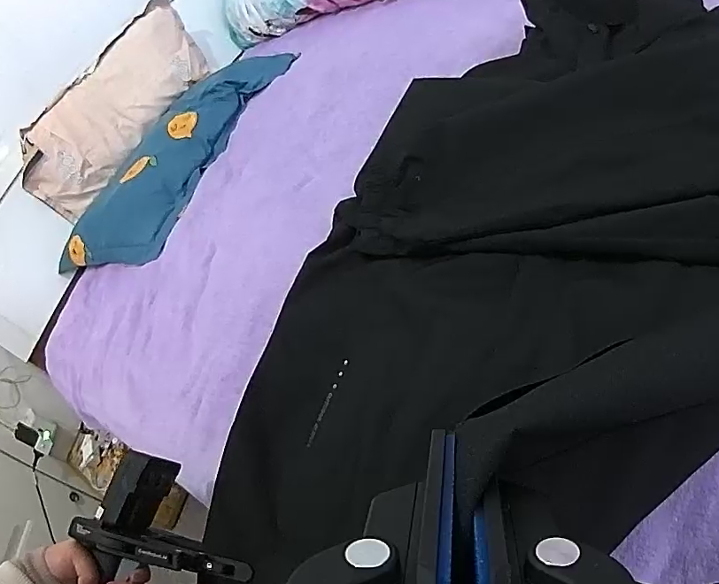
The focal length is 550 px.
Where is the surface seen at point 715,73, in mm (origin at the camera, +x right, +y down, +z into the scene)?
(278, -185, 348)

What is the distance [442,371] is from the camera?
419mm

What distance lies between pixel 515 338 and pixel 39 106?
148.7cm

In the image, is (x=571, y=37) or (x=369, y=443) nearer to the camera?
(x=369, y=443)

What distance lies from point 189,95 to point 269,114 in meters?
0.373

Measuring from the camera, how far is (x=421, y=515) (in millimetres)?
88

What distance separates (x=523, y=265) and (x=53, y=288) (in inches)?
51.72

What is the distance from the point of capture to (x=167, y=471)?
20.92 inches

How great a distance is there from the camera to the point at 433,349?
0.437 meters

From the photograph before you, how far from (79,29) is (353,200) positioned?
1325mm

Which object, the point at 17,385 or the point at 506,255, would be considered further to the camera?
the point at 17,385

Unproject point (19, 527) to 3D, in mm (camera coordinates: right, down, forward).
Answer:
(-1043, 659, 1275)

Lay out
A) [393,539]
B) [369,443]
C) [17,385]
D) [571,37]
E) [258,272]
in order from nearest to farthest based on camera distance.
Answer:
[393,539] → [369,443] → [571,37] → [258,272] → [17,385]

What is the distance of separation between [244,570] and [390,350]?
0.247 meters

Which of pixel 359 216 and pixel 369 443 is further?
pixel 359 216

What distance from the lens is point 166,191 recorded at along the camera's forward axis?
44.17 inches

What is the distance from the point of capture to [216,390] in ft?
2.064

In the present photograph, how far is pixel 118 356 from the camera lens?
35.40 inches

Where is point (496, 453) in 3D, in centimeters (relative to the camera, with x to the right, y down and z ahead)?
(2.7, 3.2, 10.3)

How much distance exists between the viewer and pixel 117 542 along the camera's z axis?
467mm

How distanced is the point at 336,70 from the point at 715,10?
741mm

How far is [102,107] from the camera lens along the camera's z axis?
1.290 meters

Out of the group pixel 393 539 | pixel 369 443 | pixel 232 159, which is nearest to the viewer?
pixel 393 539
